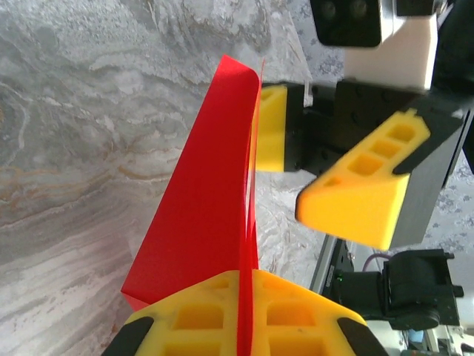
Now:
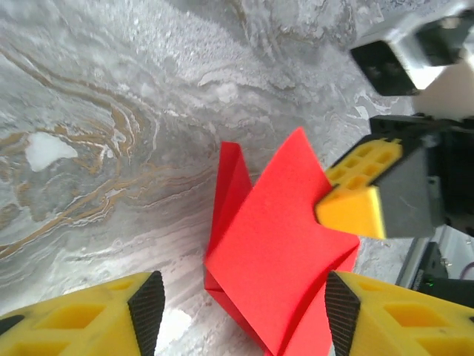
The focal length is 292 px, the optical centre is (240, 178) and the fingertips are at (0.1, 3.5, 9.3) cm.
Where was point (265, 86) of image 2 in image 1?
[176, 79]
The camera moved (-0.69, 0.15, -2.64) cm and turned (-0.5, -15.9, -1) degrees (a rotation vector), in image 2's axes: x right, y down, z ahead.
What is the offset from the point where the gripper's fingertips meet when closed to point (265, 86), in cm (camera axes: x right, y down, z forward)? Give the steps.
In image 1: (176, 79)
Lens distortion: small
With the camera's turn undone = (176, 79) rotated by (0.5, 15.9, 1) degrees = (260, 78)
Parallax in y = 78 - 86 = -8 px, too small to triangulate
Depth ≈ 26.2 cm
Right of the camera = (x - centre x) * depth / focal length = (265 - 240) * 26.2 / 292 = 2.2 cm
Down from the camera = (y - centre y) * depth / focal length = (86 - 178) * 26.2 / 292 = -8.3 cm
From the fingertips = (right, down, depth) - fingertips = (2.2, -8.3, 26.2) - (0.1, 3.5, 9.3) = (2.1, -11.8, 16.9) cm
Between the fingers? no
